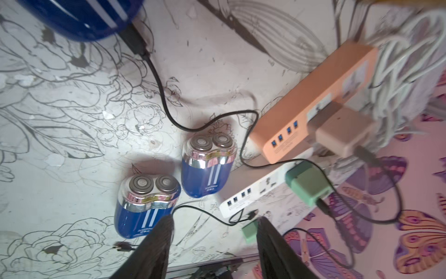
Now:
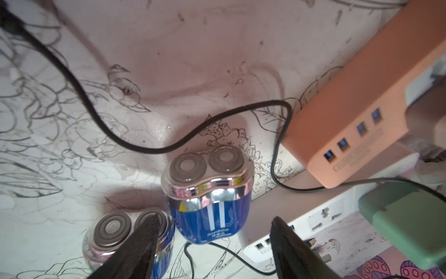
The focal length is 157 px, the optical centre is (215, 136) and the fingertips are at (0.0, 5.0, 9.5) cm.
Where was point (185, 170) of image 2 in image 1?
[200, 144]
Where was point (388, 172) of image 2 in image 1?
[300, 157]
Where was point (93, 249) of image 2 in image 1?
[130, 194]
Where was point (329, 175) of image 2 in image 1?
[272, 155]
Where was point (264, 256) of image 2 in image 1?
[230, 212]
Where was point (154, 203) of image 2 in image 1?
[164, 171]
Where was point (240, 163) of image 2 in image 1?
[231, 143]
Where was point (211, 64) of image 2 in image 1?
[222, 85]
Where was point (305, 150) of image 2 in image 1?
[262, 139]
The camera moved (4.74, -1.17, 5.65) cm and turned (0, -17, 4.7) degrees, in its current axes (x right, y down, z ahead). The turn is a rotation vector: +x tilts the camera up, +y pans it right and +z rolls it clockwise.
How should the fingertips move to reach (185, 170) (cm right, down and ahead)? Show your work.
Match in image 1: (200, 144)
Lens distortion: small
With the camera's turn undone = (200, 144) rotated by (0, 17, -4.7) degrees = (248, 143)
Disparity in x = 248 - 185 = 63 px
Pixels from centre = 248 - 215 = 33 px
Depth = (focal length × move right - pixels from centre × move ahead) / disparity = (157 × 4.74 - 33 × 5.65) / 63 = (744.18 - 186.45) / 63 = 557.73 / 63 = 8.9 cm
Right of the camera = (x - centre x) × depth / focal length = (185 - 215) × 8.9 / 157 = -1.7 cm
Down from the camera = (y - centre y) × depth / focal length = (170 - 136) × 8.9 / 157 = 1.9 cm
From the fingertips = (right, down, depth) - fingertips = (-1.7, 1.9, 8.9) - (0.0, 5.0, 9.5) = (-1.7, -3.1, -0.6) cm
Between the fingers? no
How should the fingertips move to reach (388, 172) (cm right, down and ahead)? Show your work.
Match in image 1: (300, 157)
Lens distortion: small
With the camera's turn undone = (300, 157) rotated by (0, 17, -4.7) degrees = (376, 151)
Disparity in y = 151 - 172 = -21 px
Pixels from centre = 151 - 136 = 15 px
Depth = (focal length × move down - pixels from centre × move ahead) / disparity = (157 × (-1.17) - 15 × 5.65) / (-21) = (-183.69 - 84.75) / (-21) = -268.44 / (-21) = 12.8 cm
Right of the camera ≈ 14.2 cm
Down from the camera ≈ 2.7 cm
From the fingertips = (right, down, depth) - fingertips = (14.2, 2.7, 12.8) - (0.0, 5.0, 9.5) = (14.2, -2.3, 3.3) cm
Between the fingers? no
